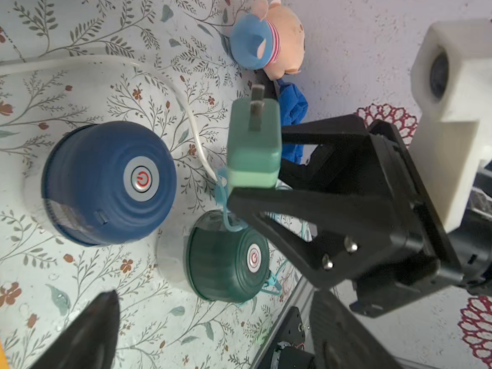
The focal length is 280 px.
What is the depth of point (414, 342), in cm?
63.6
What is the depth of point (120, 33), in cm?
33.0
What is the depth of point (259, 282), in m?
0.290
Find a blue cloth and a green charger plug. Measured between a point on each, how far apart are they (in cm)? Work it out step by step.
Blue cloth: pixel (293, 102), depth ≈ 49.7 cm
Green charger plug: pixel (254, 138), depth ≈ 14.2 cm
Gap in the image plane ≈ 12.8 cm
Depth gap = 49.7 − 14.2 = 35.5 cm
Straight-line distance = √(gap in the image plane² + depth gap²) = √(12.8² + 35.5²) = 37.7 cm
